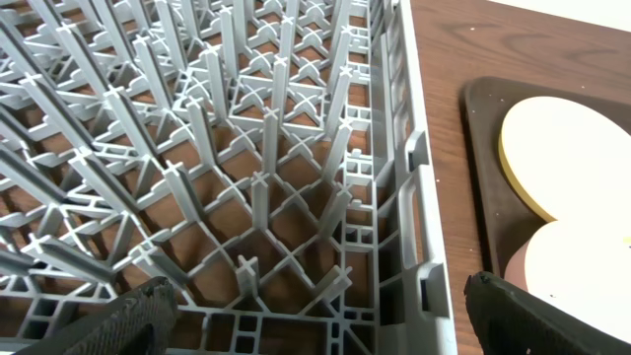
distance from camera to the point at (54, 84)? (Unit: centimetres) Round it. 29
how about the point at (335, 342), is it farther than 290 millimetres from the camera No
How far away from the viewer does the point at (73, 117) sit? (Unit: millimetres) 244
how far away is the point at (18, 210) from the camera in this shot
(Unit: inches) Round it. 10
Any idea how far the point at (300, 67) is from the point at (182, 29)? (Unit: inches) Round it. 5
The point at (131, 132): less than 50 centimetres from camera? Yes
